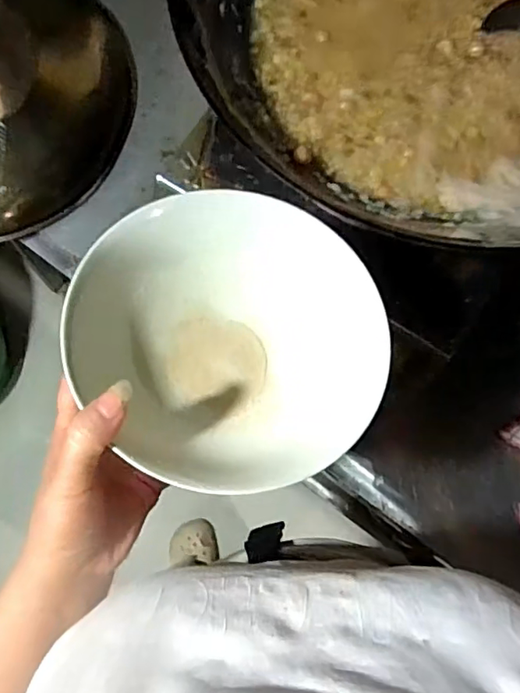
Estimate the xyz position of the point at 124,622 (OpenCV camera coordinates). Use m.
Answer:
(-0.064, 0.130, 0.255)

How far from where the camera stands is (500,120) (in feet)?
1.43

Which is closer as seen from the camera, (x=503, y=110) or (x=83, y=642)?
(x=83, y=642)

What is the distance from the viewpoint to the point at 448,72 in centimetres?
44.6

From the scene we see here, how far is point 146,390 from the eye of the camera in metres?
0.34

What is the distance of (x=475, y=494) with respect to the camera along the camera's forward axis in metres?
0.63

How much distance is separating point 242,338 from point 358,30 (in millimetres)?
261

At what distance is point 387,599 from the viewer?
0.27 m

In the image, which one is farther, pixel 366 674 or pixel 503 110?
pixel 503 110

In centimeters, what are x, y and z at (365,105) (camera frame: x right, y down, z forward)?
(7.6, -17.5, 44.0)

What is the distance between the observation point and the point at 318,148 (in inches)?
16.95

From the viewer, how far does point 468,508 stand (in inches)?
24.86

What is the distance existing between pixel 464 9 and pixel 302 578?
436mm

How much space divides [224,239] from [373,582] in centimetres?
21.9

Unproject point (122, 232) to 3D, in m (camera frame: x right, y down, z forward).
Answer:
(-0.080, -0.064, 0.330)

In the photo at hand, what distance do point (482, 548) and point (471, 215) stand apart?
37.8 cm

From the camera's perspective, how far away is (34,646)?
0.28 m

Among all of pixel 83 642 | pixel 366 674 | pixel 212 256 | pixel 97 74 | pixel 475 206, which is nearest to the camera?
pixel 366 674

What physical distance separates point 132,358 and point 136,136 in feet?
1.29

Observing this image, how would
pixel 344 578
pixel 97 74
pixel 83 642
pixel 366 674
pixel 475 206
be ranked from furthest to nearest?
pixel 97 74
pixel 475 206
pixel 344 578
pixel 83 642
pixel 366 674

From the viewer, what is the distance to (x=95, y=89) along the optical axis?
2.077 ft

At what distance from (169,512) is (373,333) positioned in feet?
3.37

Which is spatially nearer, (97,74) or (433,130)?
(433,130)
